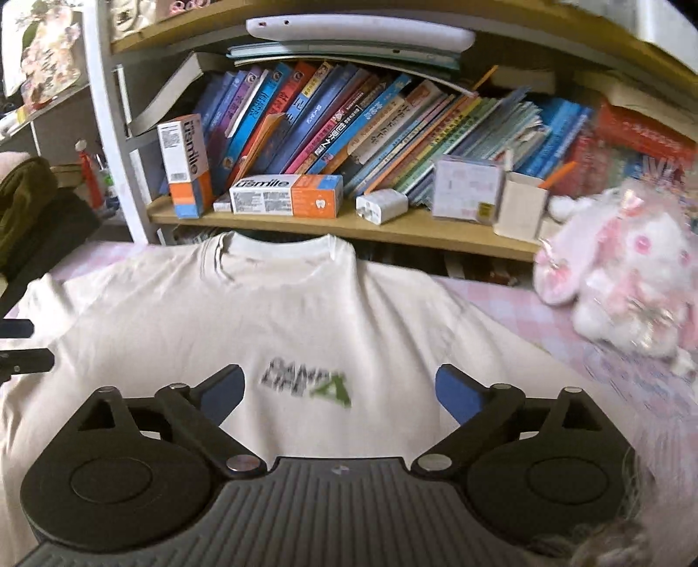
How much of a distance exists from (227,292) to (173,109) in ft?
0.960

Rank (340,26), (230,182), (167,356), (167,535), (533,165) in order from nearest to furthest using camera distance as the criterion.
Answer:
(167,535), (340,26), (167,356), (533,165), (230,182)

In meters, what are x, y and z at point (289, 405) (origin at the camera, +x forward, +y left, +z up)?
(0.242, 0.038, -0.089)

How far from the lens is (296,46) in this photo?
287 millimetres

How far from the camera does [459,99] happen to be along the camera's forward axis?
0.320 metres

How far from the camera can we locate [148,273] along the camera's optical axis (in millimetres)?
395

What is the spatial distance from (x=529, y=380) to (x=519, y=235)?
18.9 centimetres

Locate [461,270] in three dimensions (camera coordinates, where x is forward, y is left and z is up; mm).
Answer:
(387, -155, 27)

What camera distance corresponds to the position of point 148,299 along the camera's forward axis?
352mm

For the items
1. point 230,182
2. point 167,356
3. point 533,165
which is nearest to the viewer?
point 167,356

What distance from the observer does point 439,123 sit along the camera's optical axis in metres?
0.344

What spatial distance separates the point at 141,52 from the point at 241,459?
1.840 ft

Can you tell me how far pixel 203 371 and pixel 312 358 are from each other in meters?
0.099

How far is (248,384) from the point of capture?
0.258m

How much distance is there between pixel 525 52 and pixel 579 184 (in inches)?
7.73

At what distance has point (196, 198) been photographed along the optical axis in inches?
16.24

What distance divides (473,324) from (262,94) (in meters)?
0.381

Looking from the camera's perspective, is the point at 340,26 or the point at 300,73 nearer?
the point at 340,26

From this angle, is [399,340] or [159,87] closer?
[399,340]

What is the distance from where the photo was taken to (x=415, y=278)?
1.093ft

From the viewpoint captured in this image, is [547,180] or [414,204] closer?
[547,180]

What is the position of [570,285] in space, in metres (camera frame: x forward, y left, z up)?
(0.269, -0.237, 0.006)

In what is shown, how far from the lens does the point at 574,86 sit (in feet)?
0.990
